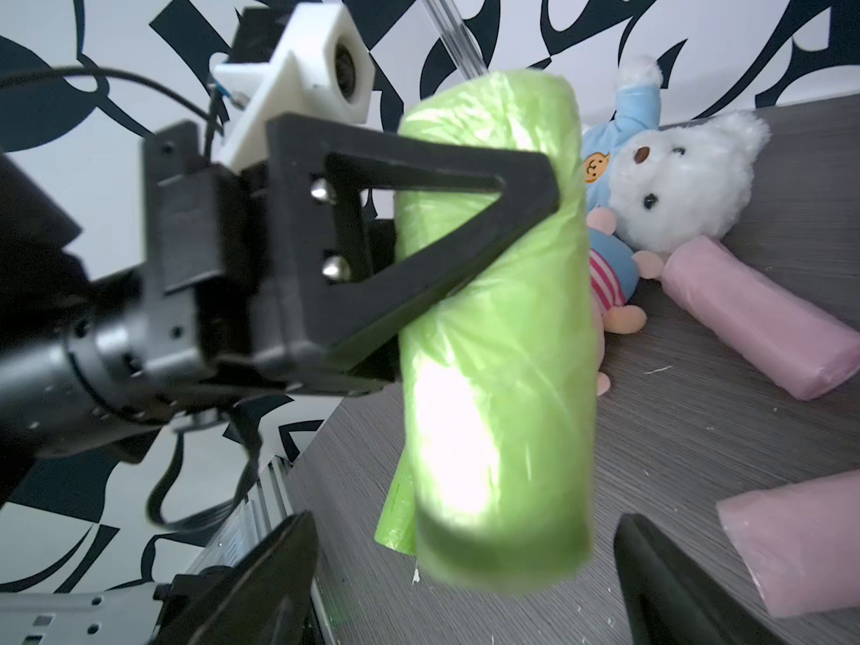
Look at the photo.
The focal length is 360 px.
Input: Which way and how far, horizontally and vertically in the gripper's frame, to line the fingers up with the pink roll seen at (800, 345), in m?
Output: 0.210 m to the right / 0.027 m down
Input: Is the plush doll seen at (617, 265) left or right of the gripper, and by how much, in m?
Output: 0.134 m to the right
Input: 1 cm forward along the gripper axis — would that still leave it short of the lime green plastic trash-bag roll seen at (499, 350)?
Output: Yes
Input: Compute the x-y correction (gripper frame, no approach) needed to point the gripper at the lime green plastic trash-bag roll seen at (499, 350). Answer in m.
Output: 0.007 m to the right / 0.037 m up
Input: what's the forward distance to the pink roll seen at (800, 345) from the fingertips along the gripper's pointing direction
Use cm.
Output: 14.1 cm
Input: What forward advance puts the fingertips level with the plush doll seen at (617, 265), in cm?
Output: 26.5 cm
